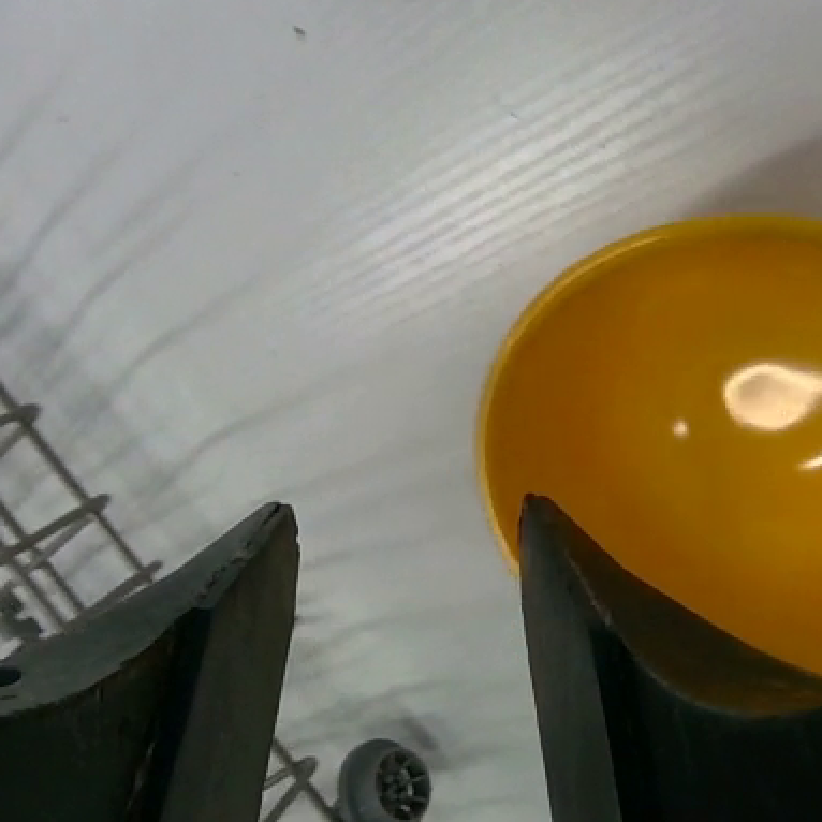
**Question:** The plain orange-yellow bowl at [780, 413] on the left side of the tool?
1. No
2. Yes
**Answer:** 1.

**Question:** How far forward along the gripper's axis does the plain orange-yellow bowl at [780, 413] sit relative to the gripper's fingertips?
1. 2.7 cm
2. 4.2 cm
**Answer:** 2.

